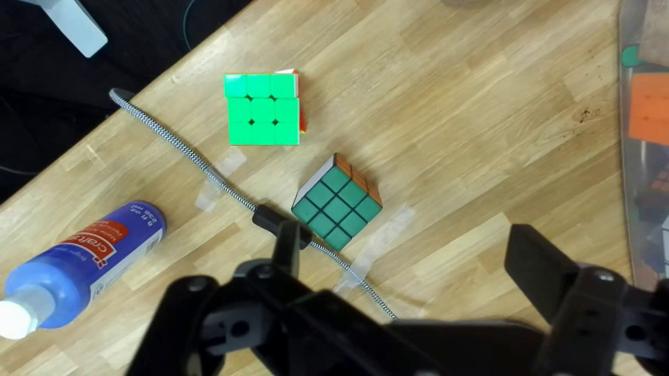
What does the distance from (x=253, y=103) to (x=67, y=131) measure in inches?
42.38

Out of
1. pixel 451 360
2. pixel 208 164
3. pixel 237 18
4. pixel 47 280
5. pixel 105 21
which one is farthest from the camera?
pixel 105 21

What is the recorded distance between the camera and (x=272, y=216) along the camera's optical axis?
14.15 inches

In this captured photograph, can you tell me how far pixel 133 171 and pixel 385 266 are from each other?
0.264 m

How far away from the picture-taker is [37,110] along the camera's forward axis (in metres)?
1.087

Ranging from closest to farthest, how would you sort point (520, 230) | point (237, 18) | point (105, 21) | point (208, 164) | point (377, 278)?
point (520, 230) < point (237, 18) < point (208, 164) < point (377, 278) < point (105, 21)

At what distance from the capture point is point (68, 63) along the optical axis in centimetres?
105.1

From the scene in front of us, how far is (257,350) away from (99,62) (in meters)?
1.188

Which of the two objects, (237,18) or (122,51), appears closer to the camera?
(237,18)

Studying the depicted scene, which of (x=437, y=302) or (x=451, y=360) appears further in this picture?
(x=437, y=302)

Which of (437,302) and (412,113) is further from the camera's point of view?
(437,302)

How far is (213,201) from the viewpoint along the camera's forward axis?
37.3cm

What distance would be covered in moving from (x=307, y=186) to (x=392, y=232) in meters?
0.104

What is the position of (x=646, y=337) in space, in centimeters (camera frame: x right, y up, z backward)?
(9.2, -4.4, -11.3)

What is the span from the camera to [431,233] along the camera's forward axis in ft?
1.244

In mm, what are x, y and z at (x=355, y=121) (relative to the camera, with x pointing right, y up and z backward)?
(19, 62, -350)

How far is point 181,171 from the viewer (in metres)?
0.366

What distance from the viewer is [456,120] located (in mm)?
348

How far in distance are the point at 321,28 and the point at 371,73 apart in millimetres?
58

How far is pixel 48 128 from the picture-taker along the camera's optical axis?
1.100 meters

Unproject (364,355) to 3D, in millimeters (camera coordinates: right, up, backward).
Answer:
(6, -33, -75)

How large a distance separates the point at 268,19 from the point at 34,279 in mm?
259

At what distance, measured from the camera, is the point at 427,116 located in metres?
0.347
